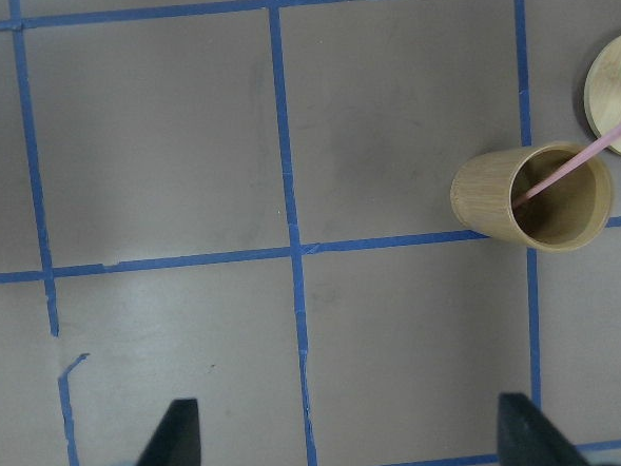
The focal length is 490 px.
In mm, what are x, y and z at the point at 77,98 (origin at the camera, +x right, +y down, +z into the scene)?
(-221, -128, 464)

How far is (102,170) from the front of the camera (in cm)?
47.2

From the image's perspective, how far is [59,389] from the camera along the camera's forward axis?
493mm

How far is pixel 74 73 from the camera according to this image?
0.46m

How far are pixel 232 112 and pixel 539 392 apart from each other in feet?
1.38

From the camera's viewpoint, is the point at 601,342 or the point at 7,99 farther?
the point at 601,342

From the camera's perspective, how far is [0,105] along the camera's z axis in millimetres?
463

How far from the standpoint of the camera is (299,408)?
50.2 cm

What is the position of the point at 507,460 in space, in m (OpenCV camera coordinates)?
(0.056, 0.065, 0.140)

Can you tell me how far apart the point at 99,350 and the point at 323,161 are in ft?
0.96

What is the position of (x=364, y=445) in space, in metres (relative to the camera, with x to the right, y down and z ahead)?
(0.056, 0.220, 0.509)

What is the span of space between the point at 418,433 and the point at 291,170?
300 mm

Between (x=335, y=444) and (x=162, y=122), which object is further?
(x=335, y=444)

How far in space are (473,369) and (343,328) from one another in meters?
0.14

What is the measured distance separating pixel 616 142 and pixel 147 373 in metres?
0.51

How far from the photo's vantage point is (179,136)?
18.52 inches

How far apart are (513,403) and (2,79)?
1.683 ft

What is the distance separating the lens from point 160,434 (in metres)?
0.12

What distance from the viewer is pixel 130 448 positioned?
502 mm

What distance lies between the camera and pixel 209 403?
499 mm
